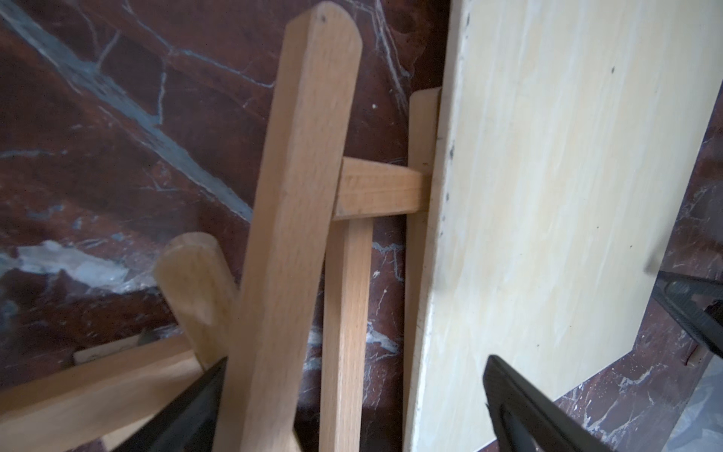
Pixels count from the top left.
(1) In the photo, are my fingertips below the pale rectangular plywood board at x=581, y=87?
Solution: Yes.
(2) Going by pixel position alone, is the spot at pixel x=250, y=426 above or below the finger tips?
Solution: Below.
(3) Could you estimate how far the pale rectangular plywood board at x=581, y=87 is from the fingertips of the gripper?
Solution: 6.3 inches.
